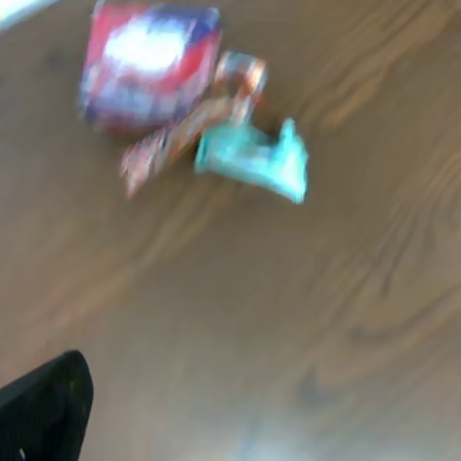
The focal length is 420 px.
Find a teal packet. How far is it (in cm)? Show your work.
Position in the image: (255, 158)
Edges: (205, 132), (307, 166)
Size in pixels = √((307 - 205)² + (166 - 132)²) = 108 px
Real size ≈ 10.9 cm
Depth = focal length × real size / size in pixels = 420 × 10.9 / 108 = 42.4 cm
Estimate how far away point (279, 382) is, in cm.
40.3
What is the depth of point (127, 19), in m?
0.437
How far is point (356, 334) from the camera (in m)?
0.419
